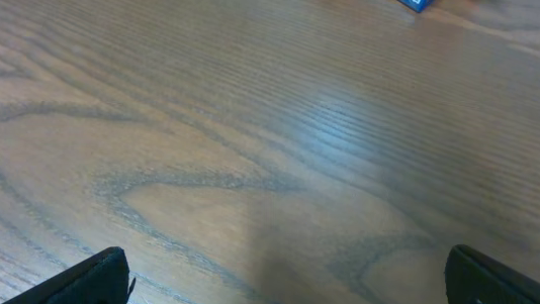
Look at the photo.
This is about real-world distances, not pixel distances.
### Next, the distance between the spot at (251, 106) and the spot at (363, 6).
13 cm

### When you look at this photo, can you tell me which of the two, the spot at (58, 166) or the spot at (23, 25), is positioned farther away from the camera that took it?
the spot at (23, 25)

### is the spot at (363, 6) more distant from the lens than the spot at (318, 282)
yes

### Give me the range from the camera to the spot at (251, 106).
22 cm

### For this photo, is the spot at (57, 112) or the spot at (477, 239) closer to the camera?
the spot at (477, 239)

